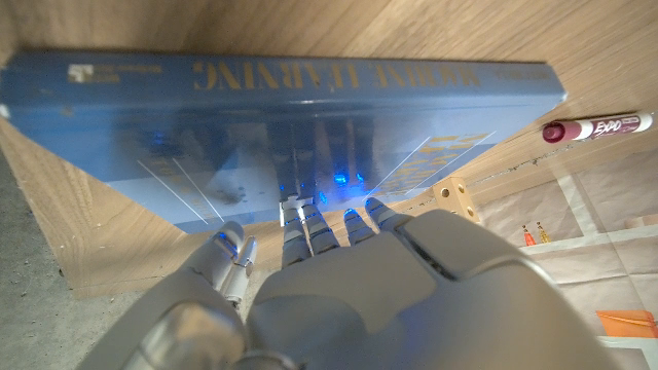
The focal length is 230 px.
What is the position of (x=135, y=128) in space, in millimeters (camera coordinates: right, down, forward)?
(-67, -20, 82)

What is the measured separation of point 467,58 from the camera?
0.117 metres

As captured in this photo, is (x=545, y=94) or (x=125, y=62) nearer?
(x=125, y=62)

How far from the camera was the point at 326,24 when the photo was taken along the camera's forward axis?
86 millimetres

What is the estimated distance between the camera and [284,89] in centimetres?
8.9

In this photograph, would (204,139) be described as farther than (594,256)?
No

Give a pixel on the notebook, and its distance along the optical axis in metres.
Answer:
(289, 114), 0.093 metres

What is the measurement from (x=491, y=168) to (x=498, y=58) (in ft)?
0.729

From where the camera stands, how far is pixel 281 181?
146mm

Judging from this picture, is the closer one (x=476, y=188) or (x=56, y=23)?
(x=56, y=23)

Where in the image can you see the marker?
[601, 127]

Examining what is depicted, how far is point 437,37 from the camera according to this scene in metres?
0.102

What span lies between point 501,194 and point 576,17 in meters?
0.481

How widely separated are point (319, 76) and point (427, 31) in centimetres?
5.0

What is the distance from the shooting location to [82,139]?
80mm

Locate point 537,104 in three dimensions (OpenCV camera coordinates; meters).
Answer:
(0.119, -0.044, 0.128)

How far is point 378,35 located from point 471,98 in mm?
55

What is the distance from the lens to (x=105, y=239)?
0.231 metres

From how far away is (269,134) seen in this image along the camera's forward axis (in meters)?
0.101
